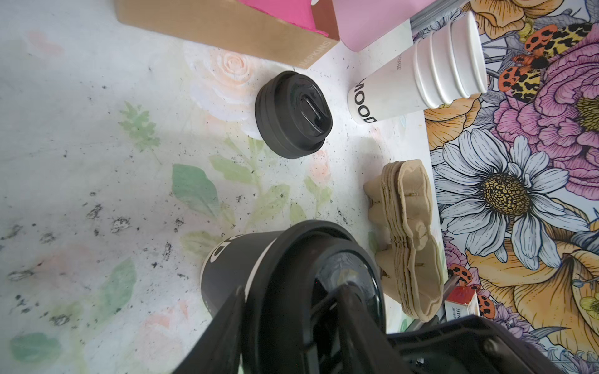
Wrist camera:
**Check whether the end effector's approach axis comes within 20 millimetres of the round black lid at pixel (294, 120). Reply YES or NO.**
NO.

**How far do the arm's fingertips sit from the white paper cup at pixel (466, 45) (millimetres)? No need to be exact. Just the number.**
291

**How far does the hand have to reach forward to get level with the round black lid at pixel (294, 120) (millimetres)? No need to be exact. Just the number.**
149

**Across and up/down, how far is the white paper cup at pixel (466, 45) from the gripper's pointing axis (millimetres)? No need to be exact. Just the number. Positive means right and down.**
[185, -108]

